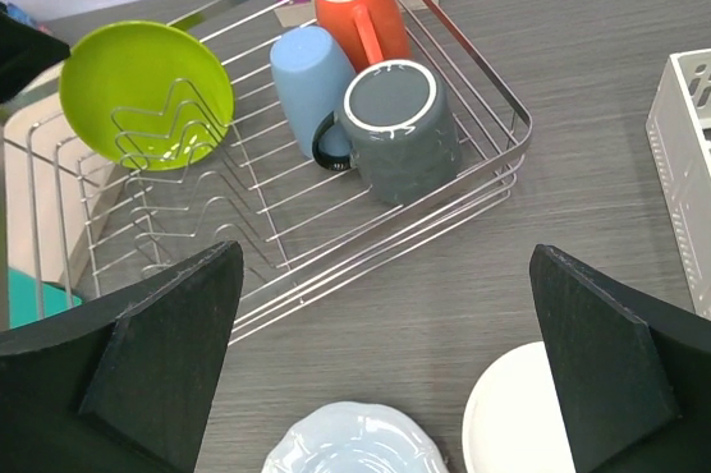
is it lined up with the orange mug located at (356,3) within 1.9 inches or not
no
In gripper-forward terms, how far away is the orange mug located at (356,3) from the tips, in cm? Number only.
30.7
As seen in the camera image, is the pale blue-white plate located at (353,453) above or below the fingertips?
below
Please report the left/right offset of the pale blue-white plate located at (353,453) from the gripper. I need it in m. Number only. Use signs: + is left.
+0.025
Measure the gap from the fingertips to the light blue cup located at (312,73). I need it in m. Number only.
0.267
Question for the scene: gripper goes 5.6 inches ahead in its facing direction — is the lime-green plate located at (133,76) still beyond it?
yes
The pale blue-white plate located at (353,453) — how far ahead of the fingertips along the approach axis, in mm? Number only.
6
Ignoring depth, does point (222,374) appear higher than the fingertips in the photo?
no
